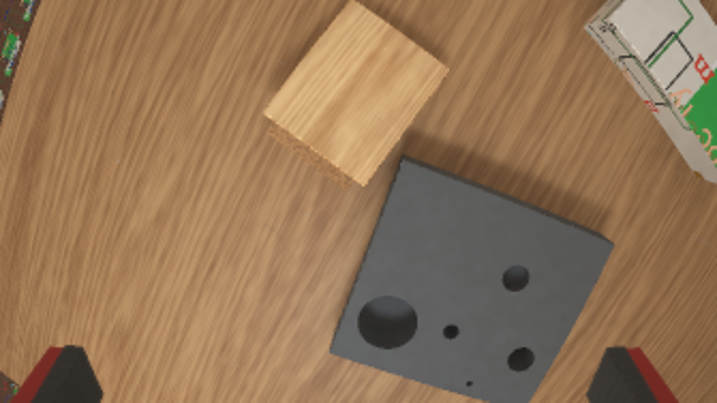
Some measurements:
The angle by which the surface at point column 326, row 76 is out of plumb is 76°.
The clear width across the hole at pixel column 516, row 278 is 17mm.
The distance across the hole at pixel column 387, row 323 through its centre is 36mm.
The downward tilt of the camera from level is 76°.
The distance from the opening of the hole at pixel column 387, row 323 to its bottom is 23mm.
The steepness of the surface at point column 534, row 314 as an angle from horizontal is 0°.
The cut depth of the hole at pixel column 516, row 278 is 11mm.
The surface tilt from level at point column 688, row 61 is 0°.
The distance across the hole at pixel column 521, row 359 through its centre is 18mm.
